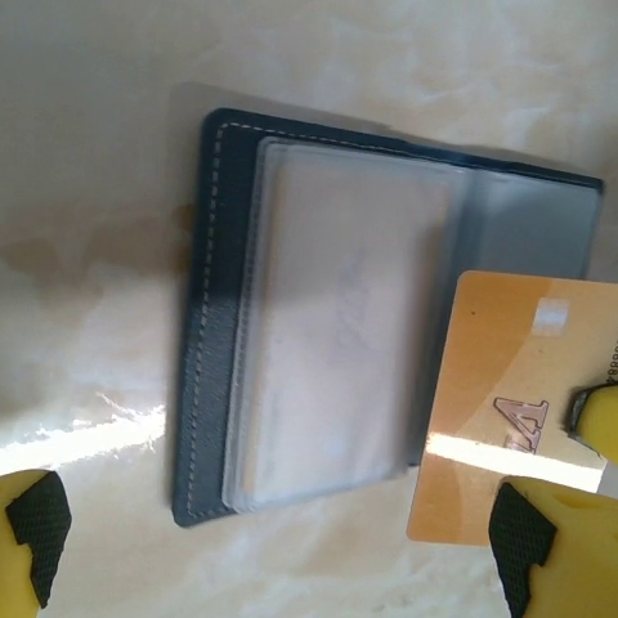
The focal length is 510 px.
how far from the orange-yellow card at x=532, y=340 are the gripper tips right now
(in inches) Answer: 3.3 in
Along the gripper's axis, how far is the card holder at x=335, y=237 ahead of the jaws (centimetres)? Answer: 5.2 cm
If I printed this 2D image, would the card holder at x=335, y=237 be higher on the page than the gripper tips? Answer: Yes
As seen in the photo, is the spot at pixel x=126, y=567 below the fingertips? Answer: Yes
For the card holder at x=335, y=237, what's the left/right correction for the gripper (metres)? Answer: Right: 0.014 m
